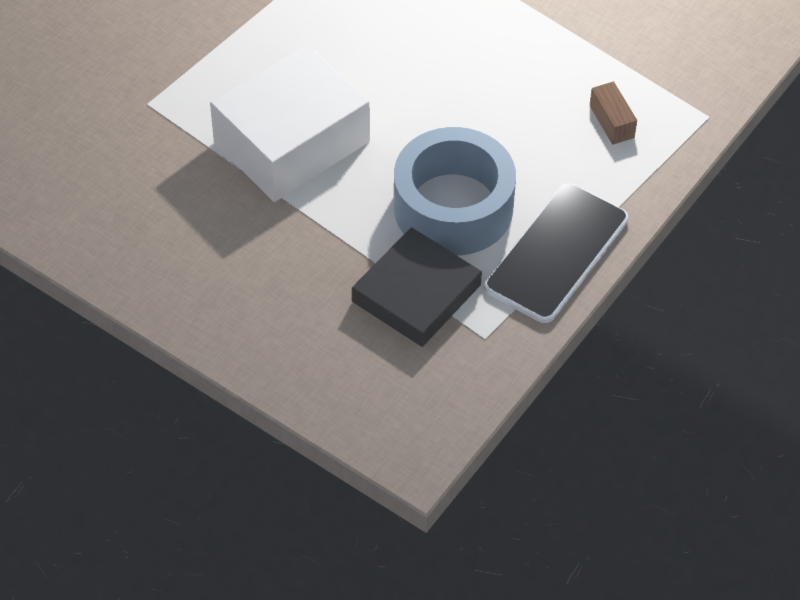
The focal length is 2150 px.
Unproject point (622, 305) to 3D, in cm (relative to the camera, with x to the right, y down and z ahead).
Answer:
(30.7, 0.8, 296.3)

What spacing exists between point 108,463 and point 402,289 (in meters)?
1.07

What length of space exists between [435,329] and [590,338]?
112.3 centimetres

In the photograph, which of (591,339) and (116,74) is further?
(591,339)

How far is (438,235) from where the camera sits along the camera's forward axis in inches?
73.45

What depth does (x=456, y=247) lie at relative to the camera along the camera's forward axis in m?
1.88

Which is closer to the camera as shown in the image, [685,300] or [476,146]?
[476,146]

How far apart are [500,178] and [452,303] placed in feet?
0.41

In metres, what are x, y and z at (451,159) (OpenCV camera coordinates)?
(0.046, -0.126, 1.922)

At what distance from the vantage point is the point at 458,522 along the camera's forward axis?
2762 mm

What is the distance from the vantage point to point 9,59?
2016mm

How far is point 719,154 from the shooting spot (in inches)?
77.05

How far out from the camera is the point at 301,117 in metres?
1.90

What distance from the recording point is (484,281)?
1870 millimetres

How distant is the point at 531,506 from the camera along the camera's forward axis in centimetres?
277.7

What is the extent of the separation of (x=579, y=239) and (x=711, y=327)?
109.3 centimetres

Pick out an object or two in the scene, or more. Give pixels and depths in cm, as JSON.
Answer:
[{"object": "box", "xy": [416, 286], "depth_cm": 183.9}]

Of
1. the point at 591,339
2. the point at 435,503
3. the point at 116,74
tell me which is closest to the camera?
the point at 435,503
